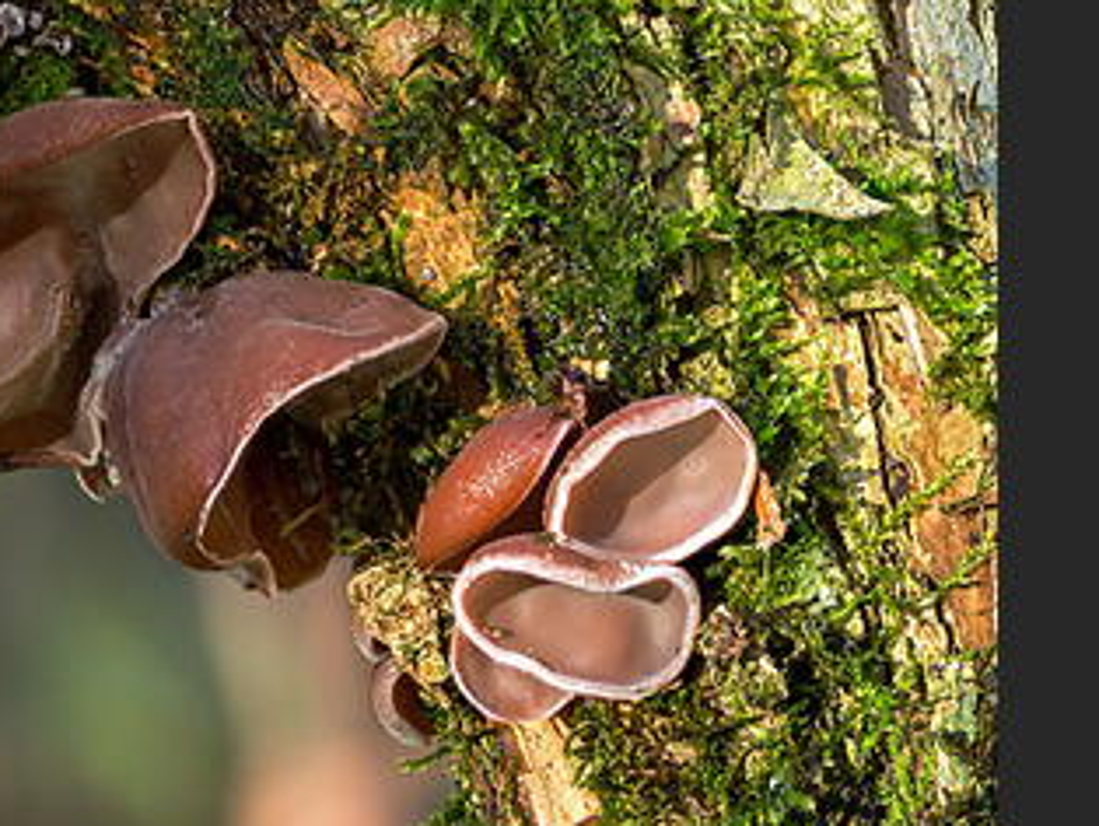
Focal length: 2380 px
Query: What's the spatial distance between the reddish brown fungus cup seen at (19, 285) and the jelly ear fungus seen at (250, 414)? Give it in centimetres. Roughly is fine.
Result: It's about 4 cm.
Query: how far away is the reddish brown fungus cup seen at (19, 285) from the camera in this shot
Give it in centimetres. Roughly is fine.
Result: Approximately 25 cm.
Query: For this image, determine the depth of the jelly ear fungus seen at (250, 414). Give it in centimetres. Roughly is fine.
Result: Its depth is about 23 cm.
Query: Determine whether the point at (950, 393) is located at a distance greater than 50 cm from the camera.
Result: no
